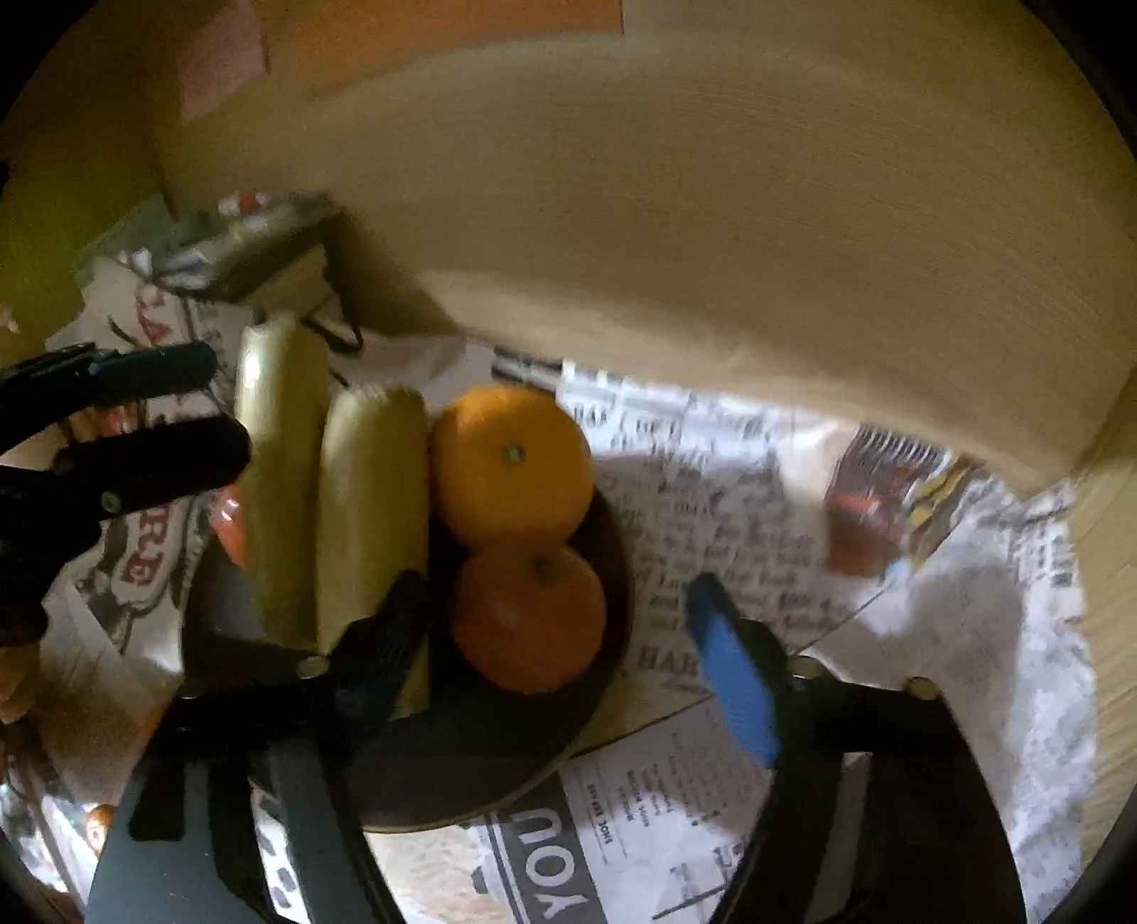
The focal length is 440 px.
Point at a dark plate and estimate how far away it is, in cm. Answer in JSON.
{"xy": [483, 742], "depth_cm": 11.9}
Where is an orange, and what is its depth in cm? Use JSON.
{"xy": [511, 463], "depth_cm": 14.5}
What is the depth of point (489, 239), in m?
0.212
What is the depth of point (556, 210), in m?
0.187
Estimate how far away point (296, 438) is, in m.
0.126
